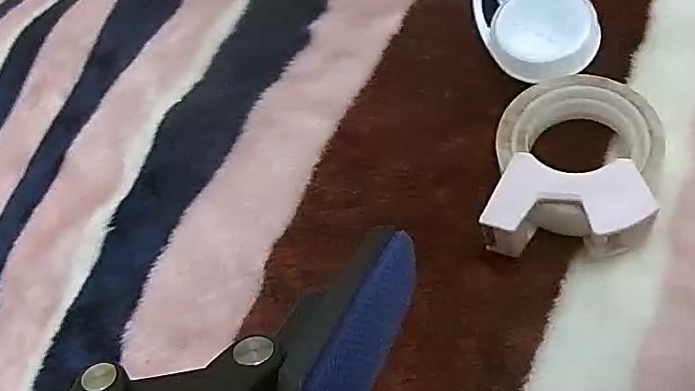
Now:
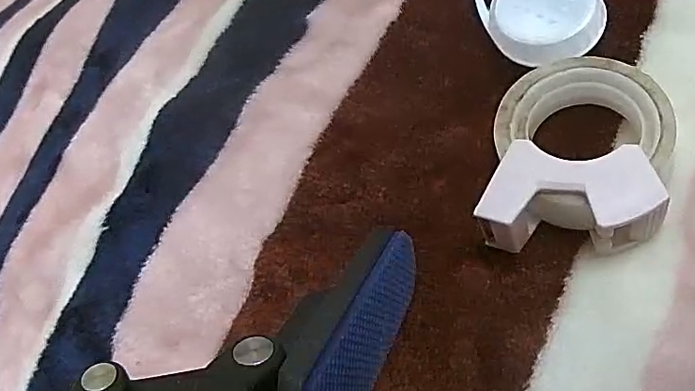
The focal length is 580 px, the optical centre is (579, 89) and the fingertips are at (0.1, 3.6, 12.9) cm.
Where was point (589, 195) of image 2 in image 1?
[585, 205]
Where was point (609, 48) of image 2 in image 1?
[602, 66]
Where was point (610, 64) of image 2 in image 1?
[603, 82]
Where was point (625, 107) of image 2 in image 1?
[617, 123]
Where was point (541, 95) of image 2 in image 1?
[540, 110]
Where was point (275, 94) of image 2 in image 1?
[280, 101]
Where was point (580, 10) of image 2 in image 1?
[576, 30]
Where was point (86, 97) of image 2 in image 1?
[88, 98]
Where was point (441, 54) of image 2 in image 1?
[443, 66]
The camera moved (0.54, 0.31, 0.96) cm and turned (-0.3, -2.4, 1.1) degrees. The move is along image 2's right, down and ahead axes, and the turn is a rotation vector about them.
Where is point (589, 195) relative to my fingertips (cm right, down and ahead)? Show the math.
Same point in image 1: (585, 205)
Lens distortion: small
Corrected for the turn = (585, 205) rotated by (0.3, 2.4, -1.1) degrees = (612, 202)
Shift in x = 612 − 589 = 23 px
Pixels from centre = 612 − 579 = 33 px
Depth = (focal length × move right − pixels from centre × move ahead) / shift = (580 × 0.54 − 33 × 0.96) / 23 = (313.2 − 31.68) / 23 = 281.52 / 23 = 12.2 cm
Right of the camera = (x − centre x) × depth / focal length = (589 − 579) × 12.2 / 580 = 0.2 cm
Down from the camera = (y − centre y) × depth / focal length = (195 − 89) × 12.2 / 580 = 2.2 cm
From the fingertips = (right, down, depth) − fingertips = (0.2, 2.2, 12.2) − (0.1, 3.6, 12.9) = (0.1, -1.4, -0.7) cm
Between the fingers? maybe
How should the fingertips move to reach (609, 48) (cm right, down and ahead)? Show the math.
Same point in image 1: (602, 66)
Lens distortion: small
Corrected for the turn = (602, 66) rotated by (0.3, 2.4, -1.1) degrees = (626, 62)
Shift in x = 626 − 609 = 17 px
Pixels from centre = 626 − 579 = 47 px
Depth = (focal length × move right − pixels from centre × move ahead) / shift = (580 × 0.54 − 47 × 0.96) / 17 = (313.2 − 45.12) / 17 = 268.08 / 17 = 15.8 cm
Right of the camera = (x − centre x) × depth / focal length = (609 − 579) × 15.8 / 580 = 0.8 cm
Down from the camera = (y − centre y) × depth / focal length = (48 − 89) × 15.8 / 580 = -1.1 cm
From the fingertips = (right, down, depth) − fingertips = (0.8, -1.1, 15.8) − (0.1, 3.6, 12.9) = (0.7, -4.7, 2.9) cm
Between the fingers? no
